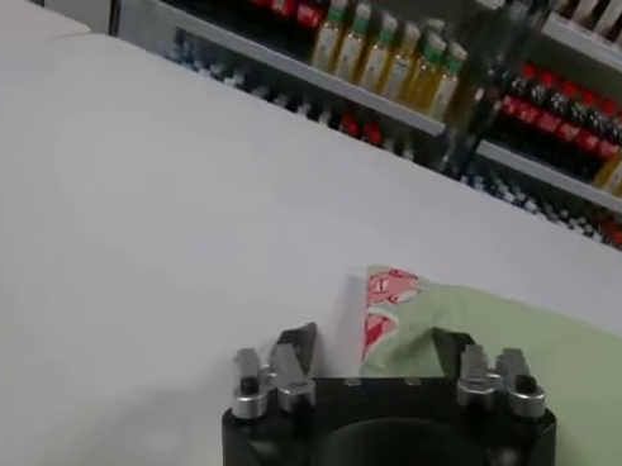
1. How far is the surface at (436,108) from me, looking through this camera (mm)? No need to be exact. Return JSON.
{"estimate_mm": 1198}
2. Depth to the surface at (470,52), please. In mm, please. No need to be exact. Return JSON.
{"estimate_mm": 1177}
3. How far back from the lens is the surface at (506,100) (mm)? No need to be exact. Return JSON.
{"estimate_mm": 1169}
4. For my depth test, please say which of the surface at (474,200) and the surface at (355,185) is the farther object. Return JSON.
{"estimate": "surface at (474,200)"}
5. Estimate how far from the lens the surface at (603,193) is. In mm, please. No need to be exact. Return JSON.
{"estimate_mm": 1231}
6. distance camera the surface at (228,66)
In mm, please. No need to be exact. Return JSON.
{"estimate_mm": 1374}
